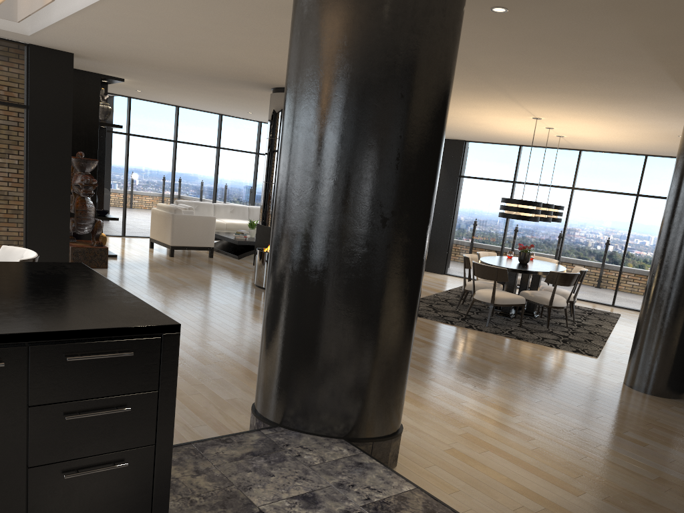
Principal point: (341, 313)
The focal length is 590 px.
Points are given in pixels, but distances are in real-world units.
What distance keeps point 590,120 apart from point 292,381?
598 cm

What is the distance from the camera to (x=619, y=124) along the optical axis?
7.38 m

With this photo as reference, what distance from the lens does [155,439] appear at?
2058 millimetres

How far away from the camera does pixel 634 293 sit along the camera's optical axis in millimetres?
10698

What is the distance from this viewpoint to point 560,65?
477 cm

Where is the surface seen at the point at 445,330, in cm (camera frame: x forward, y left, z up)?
(727, -128, -21)

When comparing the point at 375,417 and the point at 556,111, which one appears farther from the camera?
the point at 556,111

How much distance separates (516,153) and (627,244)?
2688 mm

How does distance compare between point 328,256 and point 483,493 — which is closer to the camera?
point 328,256

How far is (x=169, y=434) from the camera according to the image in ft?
6.83

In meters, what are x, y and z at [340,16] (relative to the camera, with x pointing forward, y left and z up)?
(2.85, 0.00, 1.43)

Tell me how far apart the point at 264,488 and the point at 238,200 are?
37.9ft

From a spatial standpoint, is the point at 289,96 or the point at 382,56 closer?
the point at 382,56

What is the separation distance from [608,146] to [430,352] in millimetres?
6007

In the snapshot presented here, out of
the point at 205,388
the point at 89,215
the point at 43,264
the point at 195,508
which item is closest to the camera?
the point at 195,508

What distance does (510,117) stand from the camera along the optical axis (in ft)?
26.0

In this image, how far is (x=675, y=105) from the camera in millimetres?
5794

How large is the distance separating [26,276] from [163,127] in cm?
1058

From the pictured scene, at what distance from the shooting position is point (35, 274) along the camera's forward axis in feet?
8.15

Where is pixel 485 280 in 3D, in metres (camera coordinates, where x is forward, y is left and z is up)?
(9.27, -2.26, 0.51)

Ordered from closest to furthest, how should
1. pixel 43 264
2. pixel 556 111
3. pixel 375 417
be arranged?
pixel 43 264 → pixel 375 417 → pixel 556 111

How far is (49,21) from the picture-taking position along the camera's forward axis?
568 centimetres

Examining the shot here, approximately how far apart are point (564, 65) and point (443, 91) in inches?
91.9
